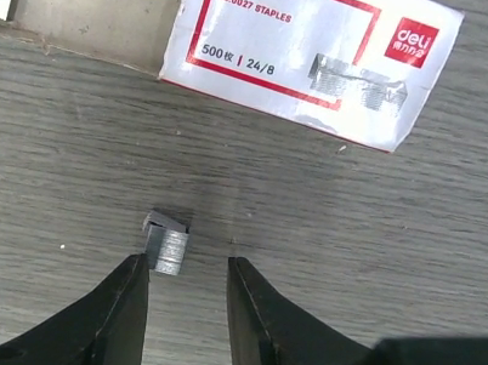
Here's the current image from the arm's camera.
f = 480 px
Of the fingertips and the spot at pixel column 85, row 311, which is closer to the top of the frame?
the fingertips
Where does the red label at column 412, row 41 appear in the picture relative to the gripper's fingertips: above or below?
above
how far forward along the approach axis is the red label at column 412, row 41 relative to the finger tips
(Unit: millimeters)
26
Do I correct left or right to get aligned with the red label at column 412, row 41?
right
